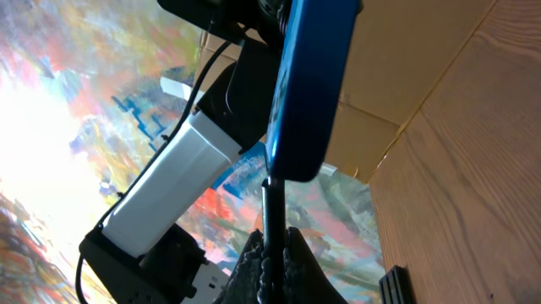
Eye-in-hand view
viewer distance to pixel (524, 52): 439mm
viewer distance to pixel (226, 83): 217mm
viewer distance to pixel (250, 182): 968mm
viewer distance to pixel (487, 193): 402mm
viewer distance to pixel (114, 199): 1163mm
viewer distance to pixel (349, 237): 992mm
